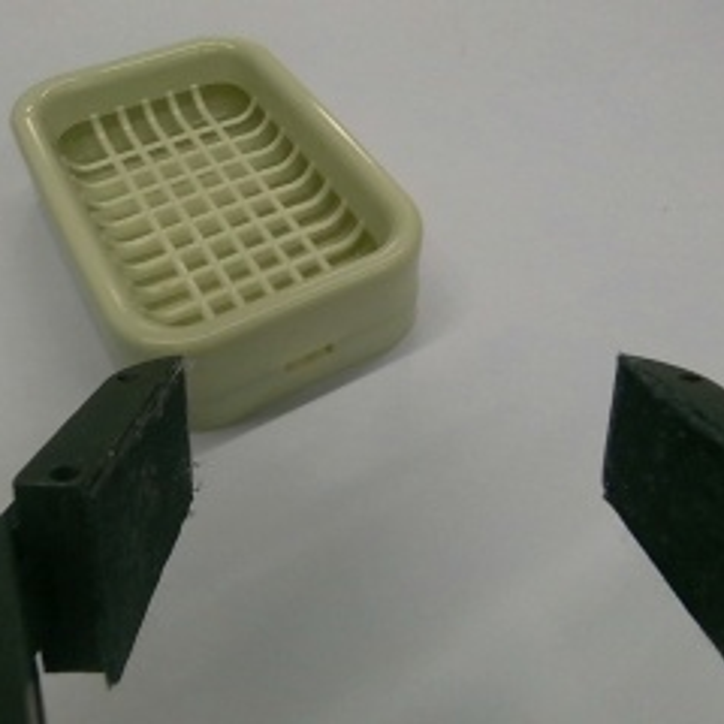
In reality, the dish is 3.3in wide.
